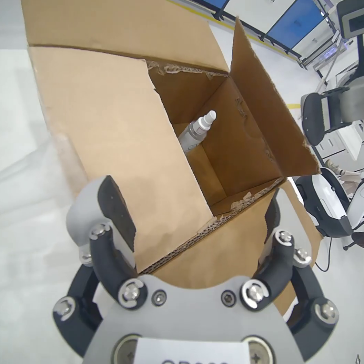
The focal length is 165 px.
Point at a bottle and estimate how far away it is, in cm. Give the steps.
Pixel: (197, 129)
Edges: (190, 122), (204, 138)
Span in pixels = sqrt((204 - 190)^2 + (138 - 122)^2) = 21 px
Physical span ≈ 3.7 cm
Depth = focal length * physical span / span in pixels = 165 * 3.7 / 21 = 29.1 cm
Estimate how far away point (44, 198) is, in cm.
23.6
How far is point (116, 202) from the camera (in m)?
0.10
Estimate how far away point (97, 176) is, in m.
0.14
